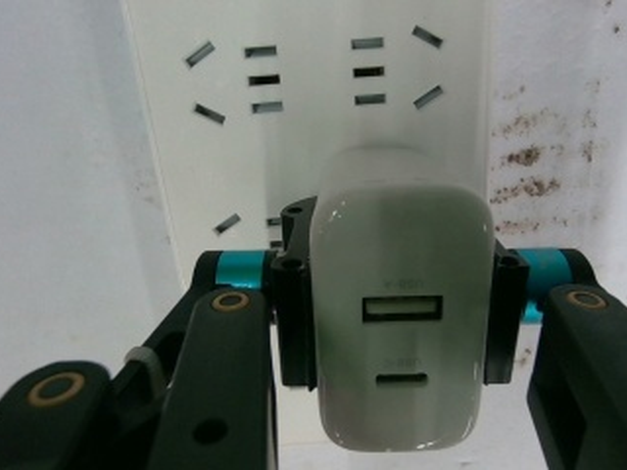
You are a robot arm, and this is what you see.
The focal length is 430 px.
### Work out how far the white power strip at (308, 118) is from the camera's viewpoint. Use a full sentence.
From the viewpoint of this photo, the white power strip at (308, 118) is 106 millimeters away.

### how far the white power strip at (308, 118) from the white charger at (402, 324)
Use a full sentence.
The Euclidean distance from the white power strip at (308, 118) to the white charger at (402, 324) measures 57 millimeters.

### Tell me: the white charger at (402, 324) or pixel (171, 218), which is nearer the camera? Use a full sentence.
Depth-wise, of the white charger at (402, 324) and pixel (171, 218), the nearer is the white charger at (402, 324).

